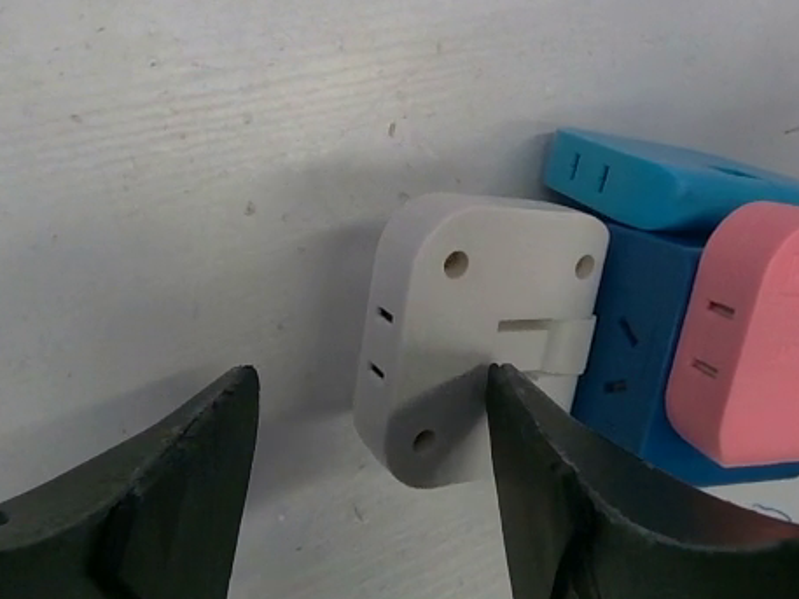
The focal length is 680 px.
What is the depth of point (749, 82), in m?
0.238
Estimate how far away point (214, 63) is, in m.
0.165
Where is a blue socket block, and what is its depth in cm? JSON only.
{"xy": [637, 346], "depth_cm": 15.2}
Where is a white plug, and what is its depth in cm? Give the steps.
Location: (479, 311)
Endpoints: (454, 483), (499, 198)
Apparent size = √((499 - 454)² + (483 - 198)²) = 289 px
Real size ≈ 6.7 cm
Distance from the camera = focal length · real size / apparent size = 680 · 6.7 / 289 = 15.8 cm
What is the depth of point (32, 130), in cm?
15.0
